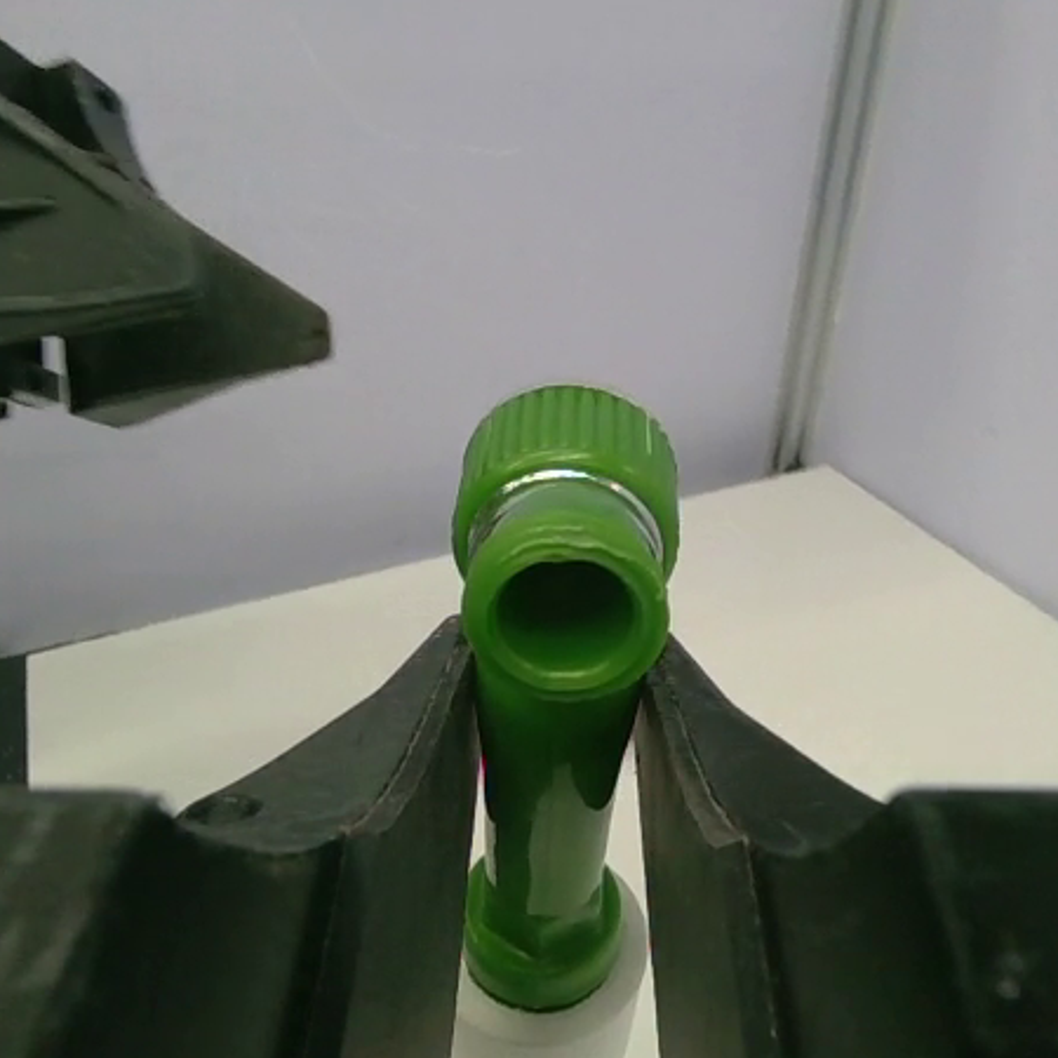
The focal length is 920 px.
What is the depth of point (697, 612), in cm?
68.4
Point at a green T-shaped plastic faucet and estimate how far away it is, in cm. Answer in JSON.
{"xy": [563, 527], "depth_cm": 11.7}
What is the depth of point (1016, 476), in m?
0.70
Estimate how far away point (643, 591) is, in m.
0.12
